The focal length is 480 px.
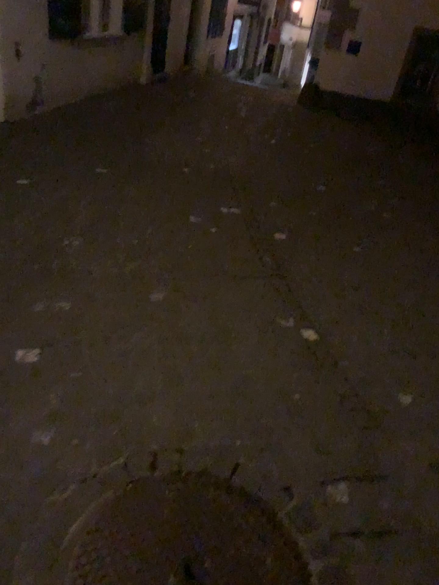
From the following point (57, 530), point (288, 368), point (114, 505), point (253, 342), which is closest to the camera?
point (57, 530)

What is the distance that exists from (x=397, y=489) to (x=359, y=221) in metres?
3.16

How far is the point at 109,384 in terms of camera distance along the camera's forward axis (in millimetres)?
2113

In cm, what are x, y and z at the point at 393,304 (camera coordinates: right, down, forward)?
(115, 12, 319)

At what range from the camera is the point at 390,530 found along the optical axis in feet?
5.38

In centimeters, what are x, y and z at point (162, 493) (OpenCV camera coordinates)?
(-19, 70, 163)

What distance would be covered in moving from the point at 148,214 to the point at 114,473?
2655mm

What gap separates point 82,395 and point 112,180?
2959mm

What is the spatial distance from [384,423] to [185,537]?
1099 mm

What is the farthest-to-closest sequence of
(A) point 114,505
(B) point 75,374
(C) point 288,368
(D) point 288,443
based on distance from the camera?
(C) point 288,368
(B) point 75,374
(D) point 288,443
(A) point 114,505

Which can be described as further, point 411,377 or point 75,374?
point 411,377

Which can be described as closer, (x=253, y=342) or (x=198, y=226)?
(x=253, y=342)

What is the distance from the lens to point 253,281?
3.27 m

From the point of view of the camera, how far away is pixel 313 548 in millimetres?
1521

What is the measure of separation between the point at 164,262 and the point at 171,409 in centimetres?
145

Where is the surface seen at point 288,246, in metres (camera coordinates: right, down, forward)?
(0.56, -0.32, 3.89)

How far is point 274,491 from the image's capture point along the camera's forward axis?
1720 mm

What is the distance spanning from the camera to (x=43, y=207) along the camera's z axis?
12.3ft

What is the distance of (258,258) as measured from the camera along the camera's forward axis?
11.9 feet

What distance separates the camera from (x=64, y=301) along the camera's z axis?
2686 millimetres

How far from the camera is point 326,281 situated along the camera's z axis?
3.42 metres

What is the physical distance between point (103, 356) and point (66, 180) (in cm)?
256

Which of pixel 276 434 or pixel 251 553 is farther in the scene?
pixel 276 434
